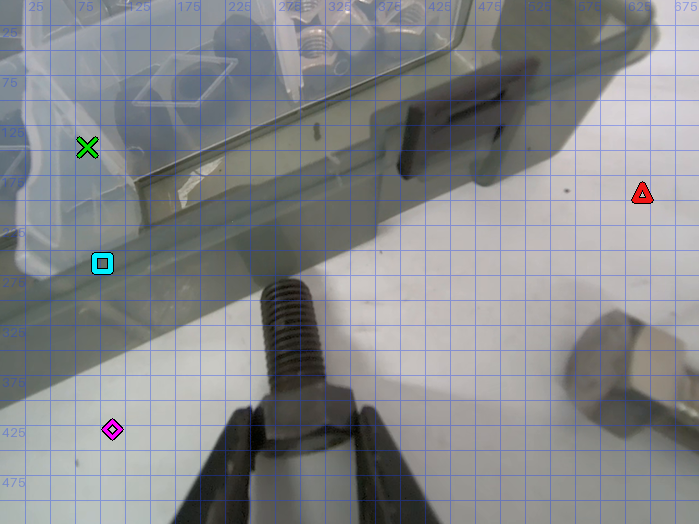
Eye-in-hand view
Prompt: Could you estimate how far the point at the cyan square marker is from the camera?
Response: The camera is 2.8 inches from the point at the cyan square marker.

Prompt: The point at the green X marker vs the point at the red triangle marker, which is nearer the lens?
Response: The point at the green X marker is nearer the lens.

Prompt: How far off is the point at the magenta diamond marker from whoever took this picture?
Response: Looks like 4.2 inches.

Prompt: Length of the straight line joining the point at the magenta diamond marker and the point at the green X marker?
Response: 3.2 inches

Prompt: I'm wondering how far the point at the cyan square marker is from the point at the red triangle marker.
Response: Somewhere around 6.1 inches.

